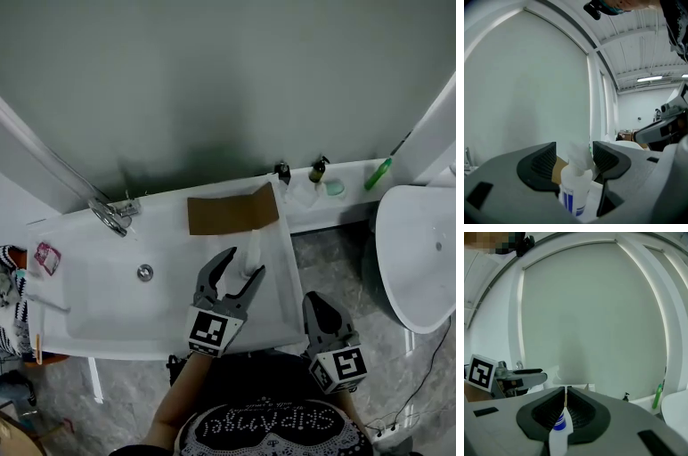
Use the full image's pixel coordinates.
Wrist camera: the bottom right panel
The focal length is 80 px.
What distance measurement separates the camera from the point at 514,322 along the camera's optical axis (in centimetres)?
68.7

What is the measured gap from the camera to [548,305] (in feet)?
2.315

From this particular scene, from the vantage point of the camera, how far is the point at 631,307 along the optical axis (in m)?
0.572

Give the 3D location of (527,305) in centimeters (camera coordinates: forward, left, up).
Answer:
(75.8, 58.3, 47.9)

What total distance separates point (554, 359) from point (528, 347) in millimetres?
356

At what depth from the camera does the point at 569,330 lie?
2.201 ft

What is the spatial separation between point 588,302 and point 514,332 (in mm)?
839

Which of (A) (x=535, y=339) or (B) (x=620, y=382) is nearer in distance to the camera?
(B) (x=620, y=382)

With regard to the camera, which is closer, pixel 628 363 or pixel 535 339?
pixel 628 363

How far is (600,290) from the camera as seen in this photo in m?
0.615

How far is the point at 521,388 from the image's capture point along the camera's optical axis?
131 millimetres

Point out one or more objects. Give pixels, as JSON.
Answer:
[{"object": "blue band", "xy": [560, 423]}]

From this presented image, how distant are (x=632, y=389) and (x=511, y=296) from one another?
1665 millimetres

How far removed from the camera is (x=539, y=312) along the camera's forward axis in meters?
0.725

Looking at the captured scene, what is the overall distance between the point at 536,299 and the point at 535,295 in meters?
0.080

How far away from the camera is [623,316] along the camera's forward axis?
1.927 ft

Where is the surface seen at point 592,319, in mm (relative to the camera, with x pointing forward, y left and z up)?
(634, -146, 212)
